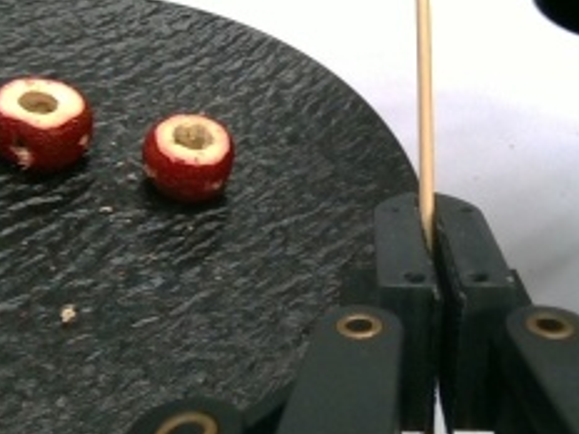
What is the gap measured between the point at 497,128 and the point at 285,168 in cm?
14.6

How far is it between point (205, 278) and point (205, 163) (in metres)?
0.04

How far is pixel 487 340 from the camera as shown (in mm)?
72

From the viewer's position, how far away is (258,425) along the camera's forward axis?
0.07 meters

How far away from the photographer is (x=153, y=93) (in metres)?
0.23

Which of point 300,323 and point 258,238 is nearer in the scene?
point 300,323

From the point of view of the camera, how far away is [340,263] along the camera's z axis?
0.612ft

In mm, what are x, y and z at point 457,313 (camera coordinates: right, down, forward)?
(23, 13, 73)

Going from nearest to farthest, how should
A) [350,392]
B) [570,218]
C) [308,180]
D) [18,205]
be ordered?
[350,392], [18,205], [308,180], [570,218]

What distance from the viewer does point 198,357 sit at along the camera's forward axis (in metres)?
0.16

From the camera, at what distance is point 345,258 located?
0.617 ft

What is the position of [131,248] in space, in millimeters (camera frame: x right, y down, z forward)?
(-49, 10, 180)

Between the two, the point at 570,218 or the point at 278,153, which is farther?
the point at 570,218

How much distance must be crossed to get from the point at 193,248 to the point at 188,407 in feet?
0.41

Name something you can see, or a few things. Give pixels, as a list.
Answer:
- thin wooden skewer [420,61]

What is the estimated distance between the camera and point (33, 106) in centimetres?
19.0

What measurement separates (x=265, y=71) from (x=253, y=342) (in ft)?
0.43

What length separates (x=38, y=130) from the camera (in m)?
0.18
